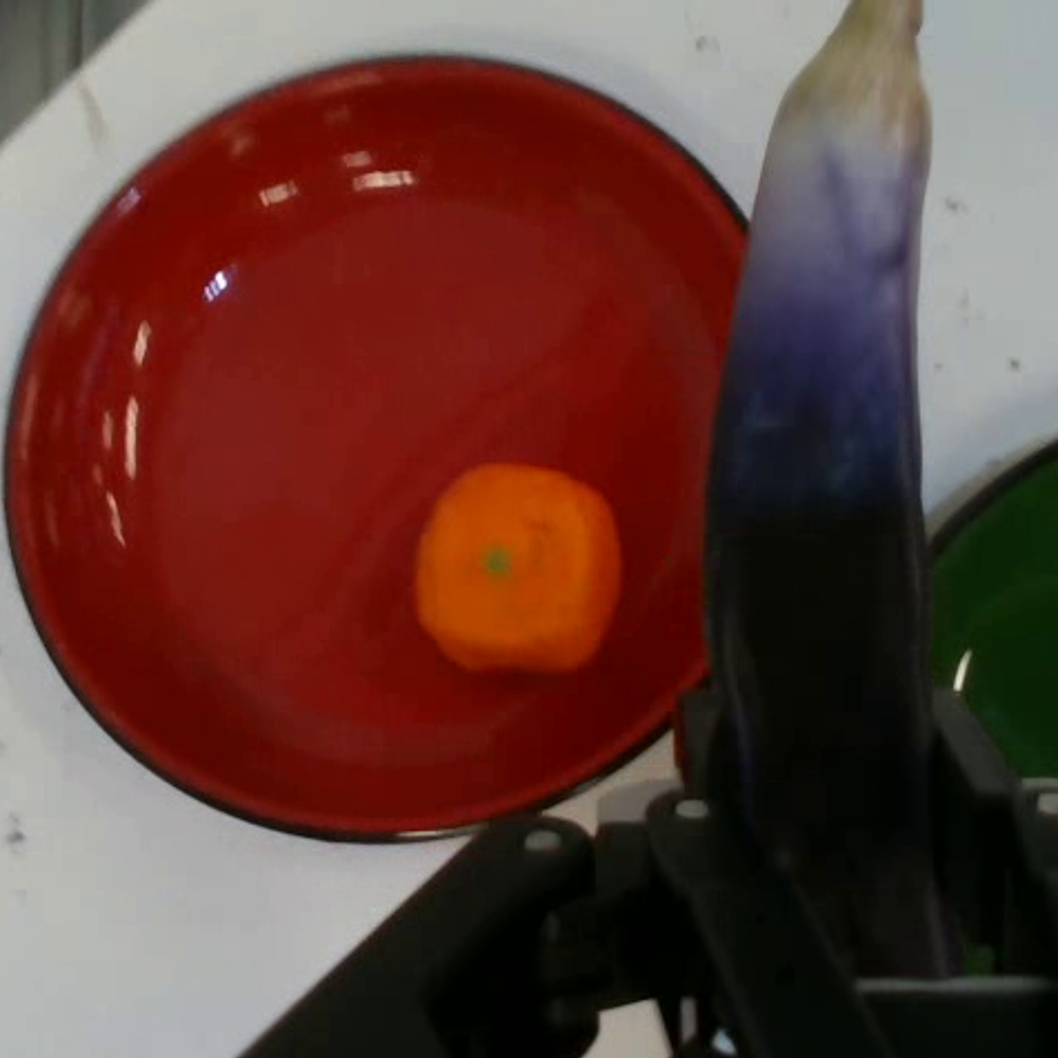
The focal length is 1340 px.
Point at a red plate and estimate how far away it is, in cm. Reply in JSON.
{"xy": [203, 445], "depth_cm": 44.3}
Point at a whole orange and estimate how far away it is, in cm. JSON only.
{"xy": [516, 567], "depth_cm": 37.5}
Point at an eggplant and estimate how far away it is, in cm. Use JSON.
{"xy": [823, 559], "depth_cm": 15.0}
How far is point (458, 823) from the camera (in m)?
0.39
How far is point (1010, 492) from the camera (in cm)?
37.8
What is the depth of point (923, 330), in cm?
42.3
